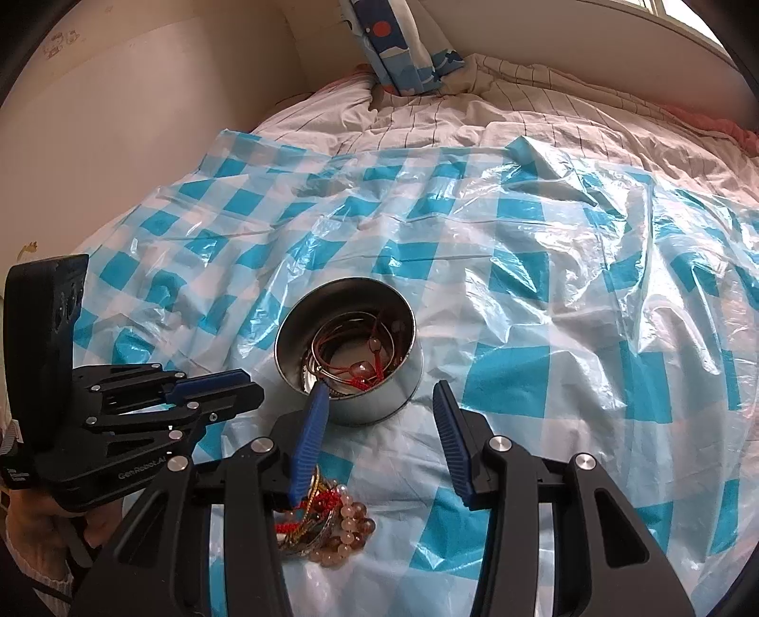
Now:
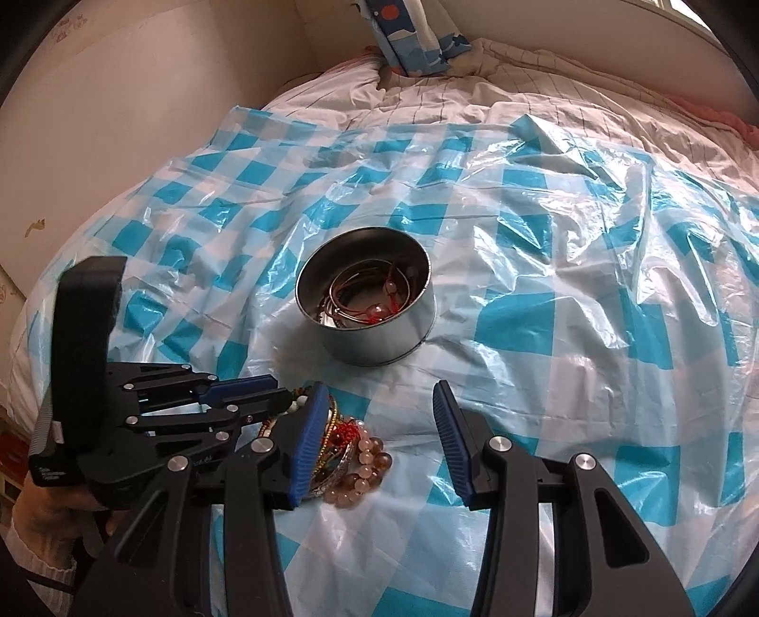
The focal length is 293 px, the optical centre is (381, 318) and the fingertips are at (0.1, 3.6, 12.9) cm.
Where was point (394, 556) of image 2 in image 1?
[376, 614]
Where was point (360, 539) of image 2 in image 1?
[344, 598]
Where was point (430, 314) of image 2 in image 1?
[416, 371]
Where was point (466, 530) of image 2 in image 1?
[446, 595]
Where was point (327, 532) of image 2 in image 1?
[312, 589]
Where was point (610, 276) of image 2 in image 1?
[610, 326]
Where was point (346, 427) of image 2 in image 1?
[328, 494]
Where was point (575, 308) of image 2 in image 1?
[571, 363]
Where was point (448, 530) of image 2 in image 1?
[428, 595]
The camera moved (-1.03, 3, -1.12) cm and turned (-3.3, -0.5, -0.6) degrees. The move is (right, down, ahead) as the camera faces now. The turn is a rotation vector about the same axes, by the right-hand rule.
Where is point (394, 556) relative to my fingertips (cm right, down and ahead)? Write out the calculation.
In image 1: (376, 614)
Lens distortion: too large to triangulate
Depth ≈ 11.4 cm
Right of the camera ≈ 0.7 cm
Down from the camera ≈ 12.3 cm
Offset = (right, down, depth) - fingertips = (0.7, 12.3, 11.4) - (0.1, 3.6, 12.9) = (0.6, 8.7, -1.5) cm
If I closed now, would that point be between the fingertips? no
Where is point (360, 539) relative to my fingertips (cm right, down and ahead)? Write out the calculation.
In image 1: (344, 598)
Lens distortion: too large to triangulate
Depth ≈ 12.5 cm
Right of the camera ≈ -1.1 cm
Down from the camera ≈ 12.0 cm
Offset = (right, down, depth) - fingertips = (-1.1, 12.0, 12.5) - (0.1, 3.6, 12.9) = (-1.2, 8.4, -0.4) cm
If I closed now, would that point be between the fingertips? no
